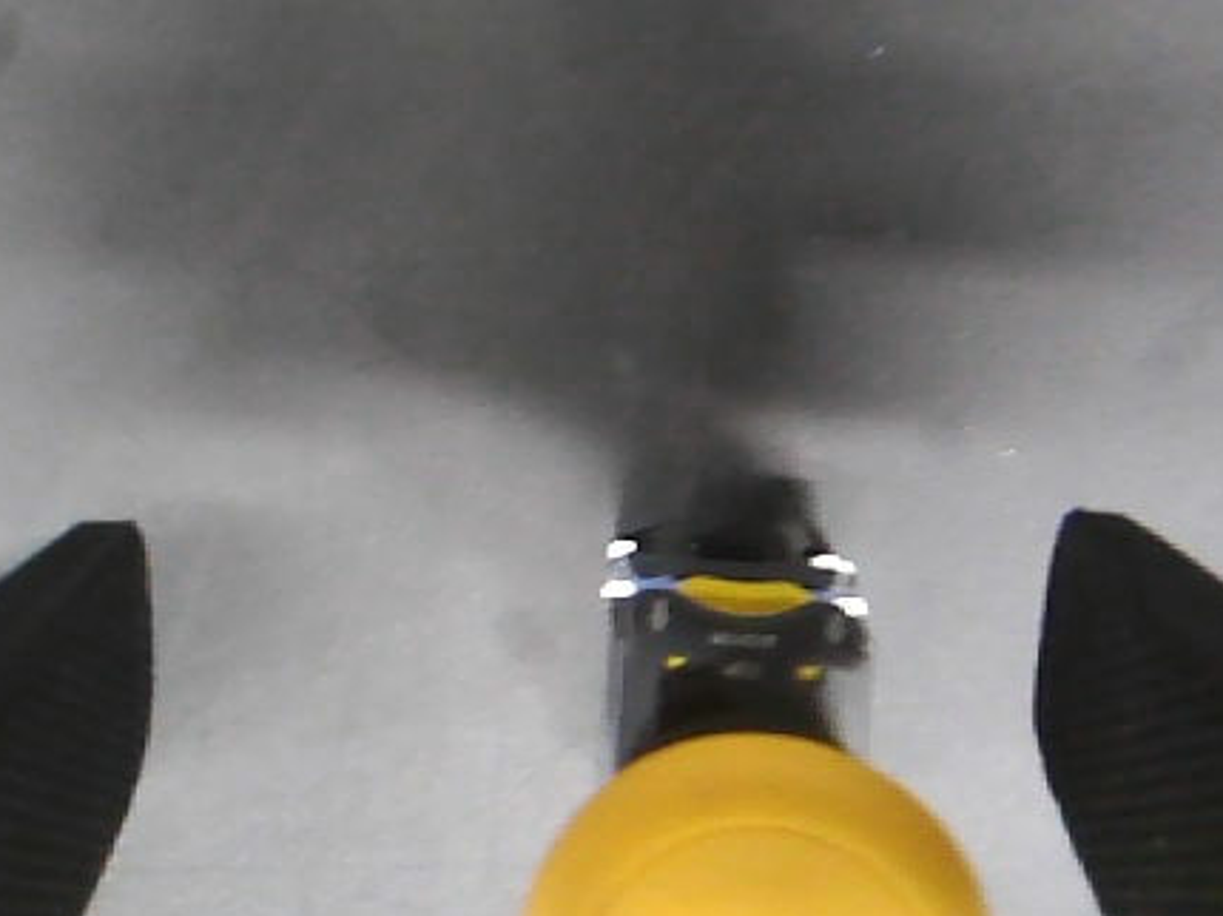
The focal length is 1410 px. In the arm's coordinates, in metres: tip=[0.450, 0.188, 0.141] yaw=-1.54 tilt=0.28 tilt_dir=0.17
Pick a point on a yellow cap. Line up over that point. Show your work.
Yellow cap: pixel (743, 863)
Going straight down, the gripper lands at: (610, 445)
Gap right in the picture ~ 0.013 m
Gap up in the picture ~ -0.015 m
Picture right, in the arm's axes = (cos(yaw), sin(yaw)) = (cos(-1.54), sin(-1.54)) = (0.031, -1.000)
Picture up, in the arm's axes = (-sin(yaw), cos(yaw)) = (1.000, 0.031)
Move = gap right * picture right + gap up * picture up = 0.013 * (0.031, -1.000) + (-0.015) * (1.000, 0.031) = (-0.015, -0.013) m
Target = tip + move = (0.450, 0.188) + (-0.015, -0.013) = (0.435, 0.175) m
Length of the move = sqrt((-0.015)**2 + (-0.013)**2) = 0.01985 m
Lined up already (within 0.02 m)? 0.01985 < 0.02, so yes
